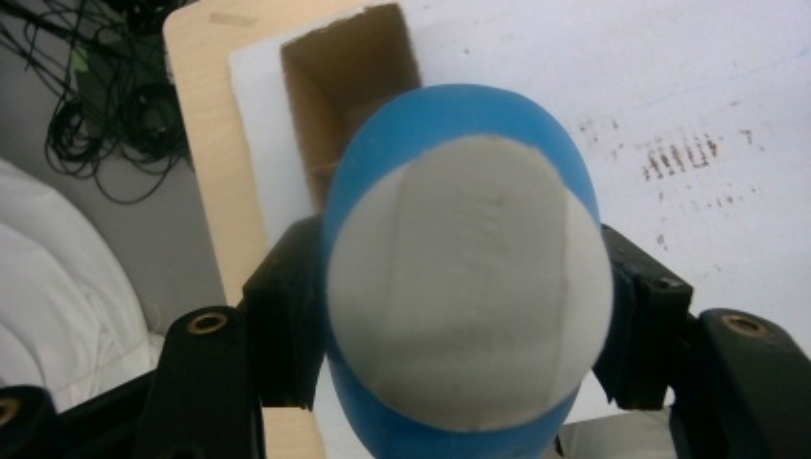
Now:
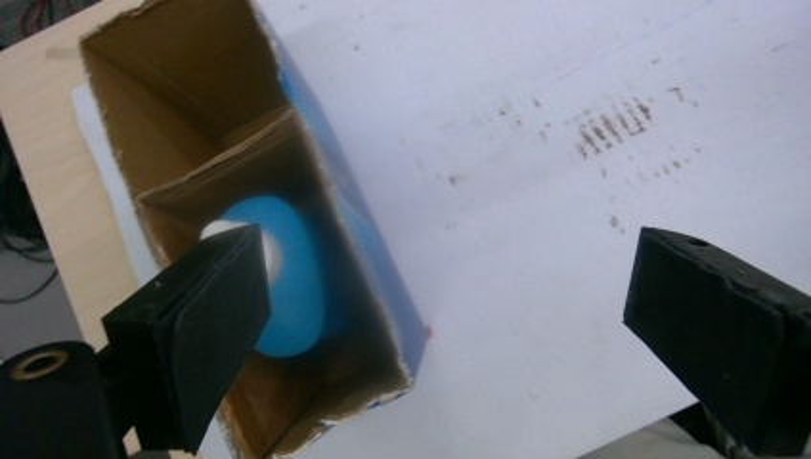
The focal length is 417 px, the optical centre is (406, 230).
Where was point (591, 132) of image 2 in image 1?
[659, 159]
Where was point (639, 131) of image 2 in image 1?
[703, 164]
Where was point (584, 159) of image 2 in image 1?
[646, 181]
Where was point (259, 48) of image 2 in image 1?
[395, 54]
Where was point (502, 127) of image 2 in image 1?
[580, 141]
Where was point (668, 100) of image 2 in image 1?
[737, 141]
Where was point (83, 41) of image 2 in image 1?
[283, 48]
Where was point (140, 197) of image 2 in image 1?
[311, 171]
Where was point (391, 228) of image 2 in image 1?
hidden
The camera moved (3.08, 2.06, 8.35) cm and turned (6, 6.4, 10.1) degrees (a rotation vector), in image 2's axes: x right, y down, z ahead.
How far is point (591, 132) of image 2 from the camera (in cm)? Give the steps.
In image 1: (659, 159)
Lens distortion: small
Corrected for the turn = (659, 159) rotated by (-6, -6.4, -10.1) degrees = (585, 170)
Parallax in y = 170 - 132 = 38 px
Pixels from centre = 170 - 230 = -60 px
Depth = (focal length * move down - pixels from centre * move ahead) / parallax = (417 * 2.06 - (-60) * 8.35) / 38 = (859.02 - (-501)) / 38 = 1360.02 / 38 = 35.8 cm
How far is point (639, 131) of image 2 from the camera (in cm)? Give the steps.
In image 1: (703, 164)
Lens distortion: small
Corrected for the turn = (703, 164) rotated by (-6, -6.4, -10.1) degrees = (623, 168)
Parallax in y = 168 - 131 = 37 px
Pixels from centre = 168 - 230 = -62 px
Depth = (focal length * move down - pixels from centre * move ahead) / parallax = (417 * 2.06 - (-62) * 8.35) / 37 = (859.02 - (-517.7)) / 37 = 1376.72 / 37 = 37.2 cm
